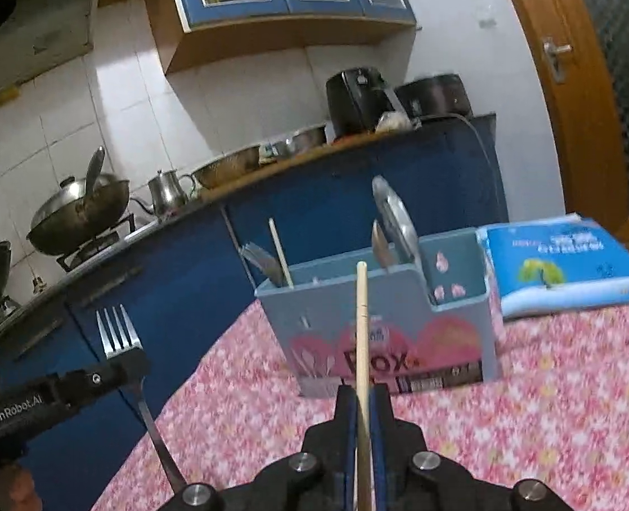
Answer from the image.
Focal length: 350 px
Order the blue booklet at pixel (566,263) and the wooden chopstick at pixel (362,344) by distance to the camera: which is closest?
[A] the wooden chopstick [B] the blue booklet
[A] the wooden chopstick
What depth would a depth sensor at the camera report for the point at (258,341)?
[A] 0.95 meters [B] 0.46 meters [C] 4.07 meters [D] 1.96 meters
[B] 0.46 meters
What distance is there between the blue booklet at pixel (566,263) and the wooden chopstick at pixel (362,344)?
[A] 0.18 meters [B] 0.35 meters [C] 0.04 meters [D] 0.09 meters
[B] 0.35 meters
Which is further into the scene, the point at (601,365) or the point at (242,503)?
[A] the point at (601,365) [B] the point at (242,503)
[A] the point at (601,365)
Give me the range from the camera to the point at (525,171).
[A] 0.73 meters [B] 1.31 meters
[B] 1.31 meters
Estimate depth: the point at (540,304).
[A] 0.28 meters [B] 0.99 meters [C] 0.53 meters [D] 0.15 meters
[A] 0.28 meters
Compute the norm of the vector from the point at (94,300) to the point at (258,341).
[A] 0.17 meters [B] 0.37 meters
[B] 0.37 meters
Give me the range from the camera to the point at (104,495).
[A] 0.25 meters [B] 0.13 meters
[A] 0.25 meters
